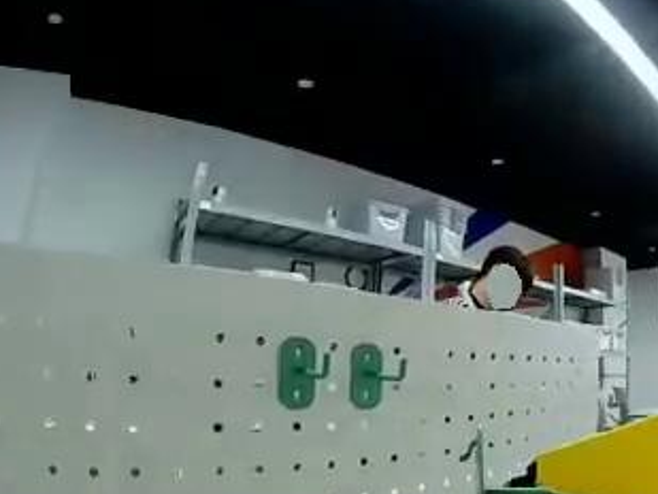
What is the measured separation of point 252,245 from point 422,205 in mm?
1219

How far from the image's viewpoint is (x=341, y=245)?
2.844 meters

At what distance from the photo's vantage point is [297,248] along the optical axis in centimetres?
291.3

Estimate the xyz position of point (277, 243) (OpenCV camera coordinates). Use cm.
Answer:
(-32.2, -2.5, 282.1)

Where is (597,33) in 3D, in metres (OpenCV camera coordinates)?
(1.160, -1.091, 1.703)

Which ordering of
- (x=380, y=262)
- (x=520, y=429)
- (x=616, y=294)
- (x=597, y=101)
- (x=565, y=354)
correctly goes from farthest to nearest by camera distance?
(x=616, y=294), (x=380, y=262), (x=597, y=101), (x=565, y=354), (x=520, y=429)

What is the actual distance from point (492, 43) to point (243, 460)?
2.569 metres

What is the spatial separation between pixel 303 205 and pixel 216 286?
2.915 m

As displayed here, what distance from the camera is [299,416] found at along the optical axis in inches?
10.55

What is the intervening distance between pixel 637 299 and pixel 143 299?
5.627 m

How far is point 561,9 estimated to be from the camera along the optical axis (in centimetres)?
191.7

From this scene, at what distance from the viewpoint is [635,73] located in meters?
1.875

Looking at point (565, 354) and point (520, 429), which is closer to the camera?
point (520, 429)

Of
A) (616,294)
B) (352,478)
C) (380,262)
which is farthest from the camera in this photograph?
(616,294)

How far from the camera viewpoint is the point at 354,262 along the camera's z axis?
3.243 meters

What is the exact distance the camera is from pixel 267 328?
0.271 metres

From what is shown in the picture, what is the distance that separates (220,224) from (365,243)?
2.888ft

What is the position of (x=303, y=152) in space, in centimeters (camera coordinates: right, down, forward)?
(-20.9, -68.6, 325.7)

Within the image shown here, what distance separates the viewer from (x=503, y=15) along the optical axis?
2055 mm

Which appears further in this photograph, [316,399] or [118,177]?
[118,177]

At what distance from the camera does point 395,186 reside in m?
3.594

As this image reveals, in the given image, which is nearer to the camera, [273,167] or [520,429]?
[520,429]

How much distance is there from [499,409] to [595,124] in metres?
3.127
